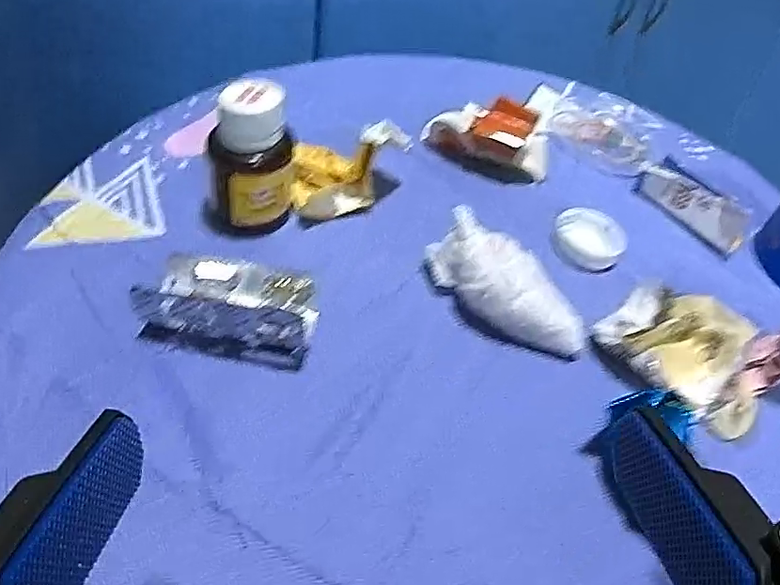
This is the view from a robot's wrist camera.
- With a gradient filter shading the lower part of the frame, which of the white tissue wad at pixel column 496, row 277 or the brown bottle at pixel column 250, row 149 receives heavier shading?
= the white tissue wad
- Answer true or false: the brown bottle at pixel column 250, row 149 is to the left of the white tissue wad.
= true
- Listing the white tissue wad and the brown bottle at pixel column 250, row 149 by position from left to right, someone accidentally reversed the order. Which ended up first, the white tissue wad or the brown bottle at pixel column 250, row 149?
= the white tissue wad
